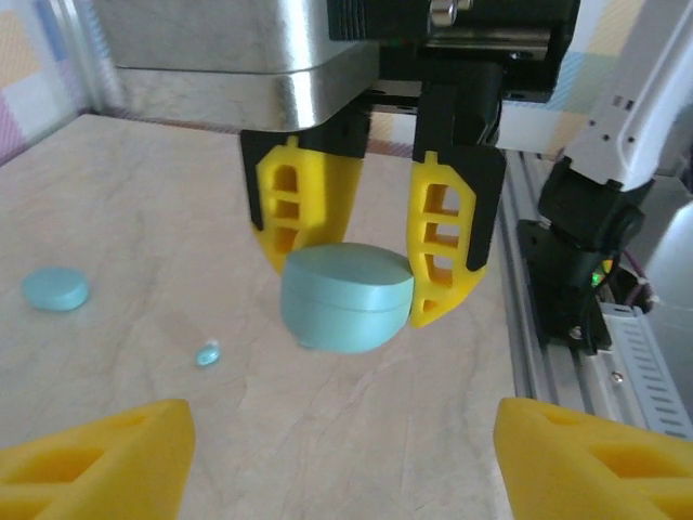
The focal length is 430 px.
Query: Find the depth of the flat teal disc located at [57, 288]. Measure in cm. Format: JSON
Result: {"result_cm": 41.1}
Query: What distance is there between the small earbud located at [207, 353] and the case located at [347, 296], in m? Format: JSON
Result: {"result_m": 0.295}
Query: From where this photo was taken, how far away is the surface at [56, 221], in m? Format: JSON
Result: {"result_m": 0.524}
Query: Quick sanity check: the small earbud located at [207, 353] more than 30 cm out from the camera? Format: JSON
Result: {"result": true}
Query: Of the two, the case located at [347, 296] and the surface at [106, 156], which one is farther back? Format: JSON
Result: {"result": "surface at [106, 156]"}
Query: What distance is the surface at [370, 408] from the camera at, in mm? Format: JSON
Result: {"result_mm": 360}
